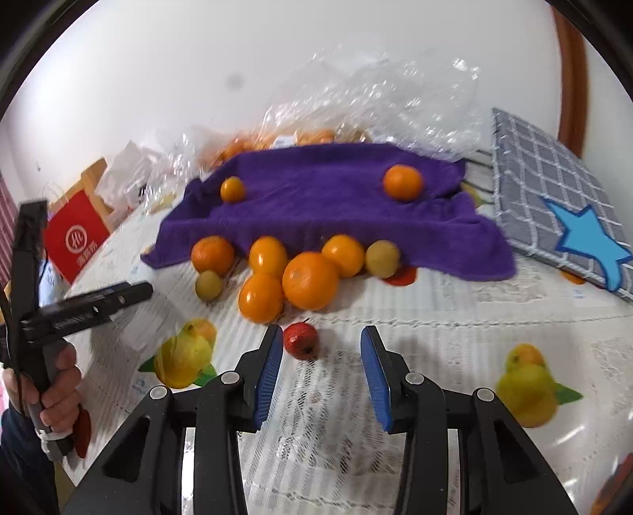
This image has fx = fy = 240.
1. How far into the scene is the grey checked cushion at (522, 185), counting from the camera (cm)?
22.1 cm, roughly.
2. open gripper how much for the orange at (311, 277) (cm)?
3.9 cm, roughly.
3. closer to camera: the purple towel at (306, 195) or the orange at (311, 277)?
Pretty sure it's the orange.
